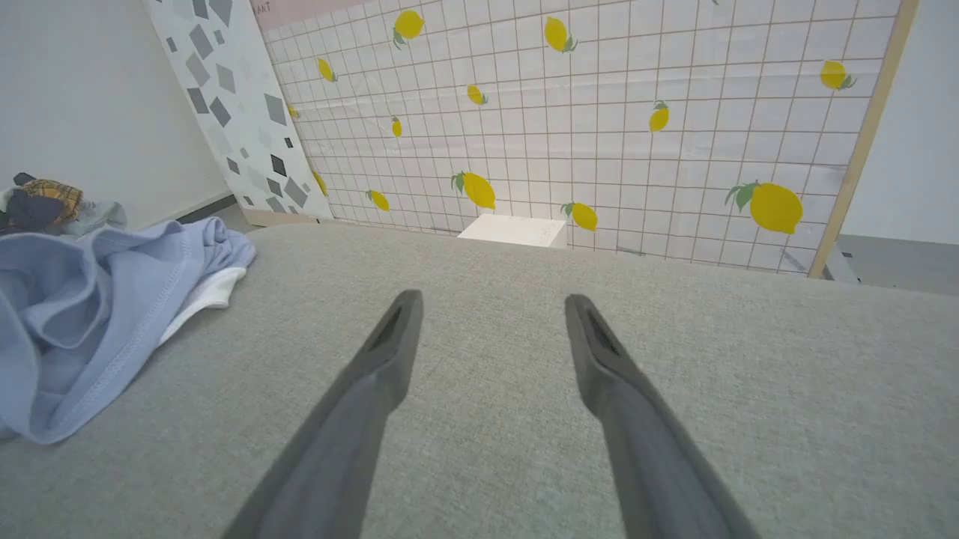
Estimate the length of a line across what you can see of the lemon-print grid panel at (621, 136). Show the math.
Actual size ≈ 125.0 cm
Edge pixels: (299, 136), (857, 136)
Size in pixels = 857 - 299 = 558 px
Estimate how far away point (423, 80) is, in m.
0.814
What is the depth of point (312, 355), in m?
0.226
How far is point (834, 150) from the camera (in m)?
0.553
